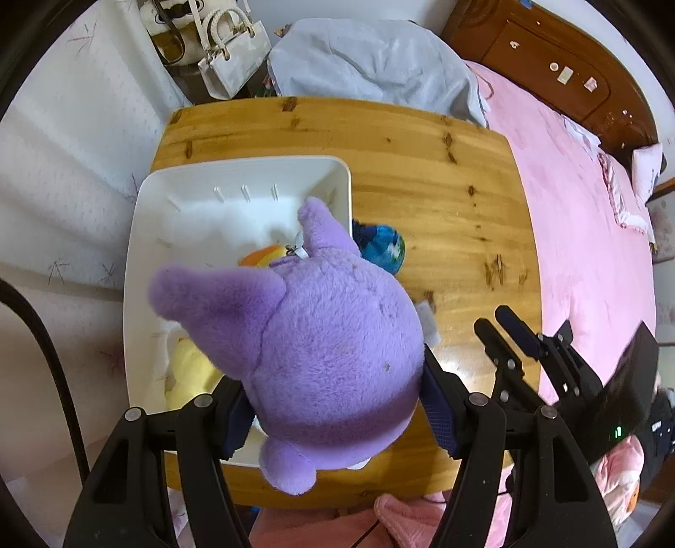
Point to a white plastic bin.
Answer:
(236, 173)

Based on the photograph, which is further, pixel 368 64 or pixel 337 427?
pixel 368 64

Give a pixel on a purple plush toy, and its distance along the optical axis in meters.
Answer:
[321,337], 0.077 meters

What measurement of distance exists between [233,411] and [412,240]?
0.35 metres

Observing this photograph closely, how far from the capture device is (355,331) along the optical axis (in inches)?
3.11

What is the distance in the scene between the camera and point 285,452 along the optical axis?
0.07 metres

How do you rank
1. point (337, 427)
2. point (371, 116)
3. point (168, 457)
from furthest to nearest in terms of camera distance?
1. point (371, 116)
2. point (168, 457)
3. point (337, 427)

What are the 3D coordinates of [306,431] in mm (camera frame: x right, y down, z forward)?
(-11, 51, 77)

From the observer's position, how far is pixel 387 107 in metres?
0.40

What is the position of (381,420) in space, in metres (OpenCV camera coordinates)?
(0.015, 0.050, 0.083)

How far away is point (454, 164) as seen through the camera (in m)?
0.43

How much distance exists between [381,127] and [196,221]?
1.093ft

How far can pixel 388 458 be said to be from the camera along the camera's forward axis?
30.9cm

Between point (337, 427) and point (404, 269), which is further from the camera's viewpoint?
point (404, 269)

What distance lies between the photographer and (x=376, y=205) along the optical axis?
0.36 meters

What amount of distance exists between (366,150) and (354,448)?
15.68 inches

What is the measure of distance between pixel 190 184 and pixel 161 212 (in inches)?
2.26

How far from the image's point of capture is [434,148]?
0.42m

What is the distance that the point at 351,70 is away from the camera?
1.479ft
